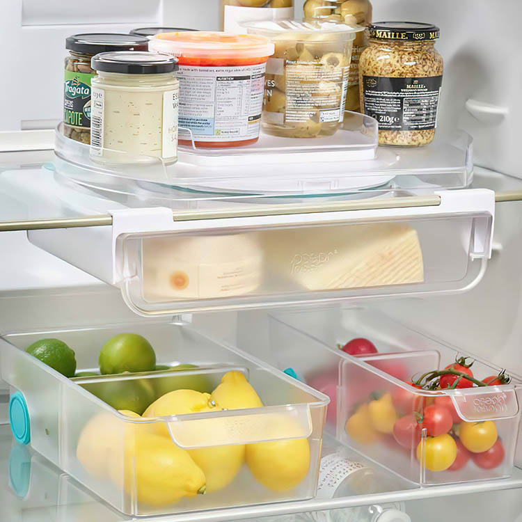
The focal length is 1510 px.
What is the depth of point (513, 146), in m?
1.306
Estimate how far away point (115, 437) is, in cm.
119.3
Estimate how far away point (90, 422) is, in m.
1.218
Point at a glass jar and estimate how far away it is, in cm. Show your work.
Position in the image: (402, 81)
Opposite edges: (399, 21), (405, 145)
Apparent size = sqrt((405 - 399)**2 + (145 - 21)**2) = 124 px
True size ~ 10.7 cm
Distance from the camera = focal length * true size / apparent size = 1510 * 10.7 / 124 = 130.3 cm
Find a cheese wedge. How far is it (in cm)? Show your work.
Position in the image: (346, 256)
Opposite edges: (265, 255), (421, 256)
Apparent size = sqrt((421 - 265)**2 + (256 - 255)**2) = 156 px
True size ~ 12.5 cm
Distance from the camera = focal length * true size / apparent size = 1510 * 12.5 / 156 = 121.0 cm
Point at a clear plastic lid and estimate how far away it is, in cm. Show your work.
Position in the image: (211, 45)
Opposite edges: (149, 42), (273, 46)
Apparent size = sqrt((273 - 149)**2 + (46 - 42)**2) = 124 px
True size ~ 9.9 cm
Distance from the camera = focal length * true size / apparent size = 1510 * 9.9 / 124 = 120.6 cm
